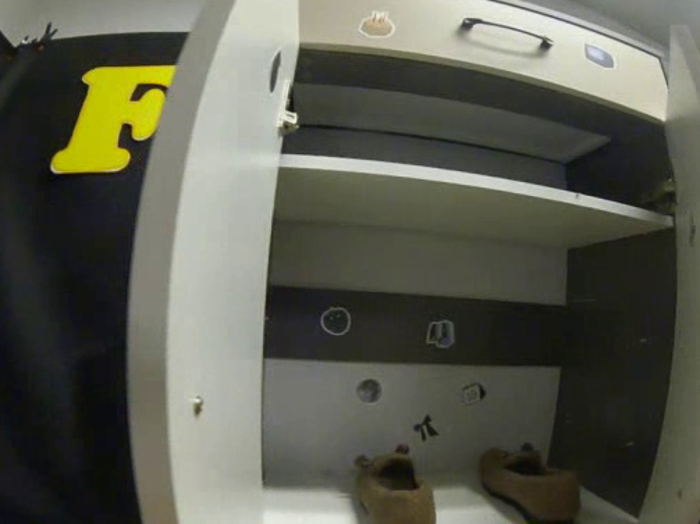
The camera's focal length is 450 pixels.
Find the depth of the shoe cabinet @ (466,49). (Unit: cm)
47 cm.
Camera distance of point (462,344), in cm?
68 cm.
Figure out whether point (430,46) or point (418,249) is nearer the camera.
Point (430,46).
